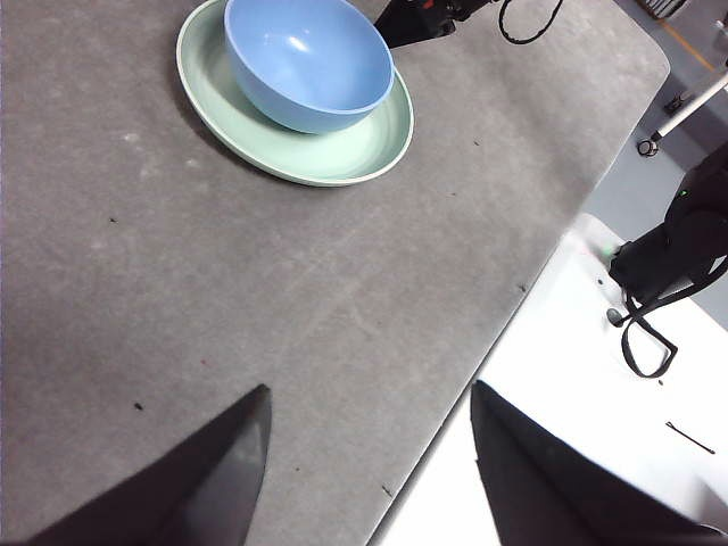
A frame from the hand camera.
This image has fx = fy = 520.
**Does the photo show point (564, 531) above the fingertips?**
no

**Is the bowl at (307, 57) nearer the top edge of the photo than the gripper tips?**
yes

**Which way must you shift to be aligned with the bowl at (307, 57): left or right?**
left

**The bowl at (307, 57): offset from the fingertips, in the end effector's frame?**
left: 0.059 m / up: 0.090 m / forward: 0.396 m

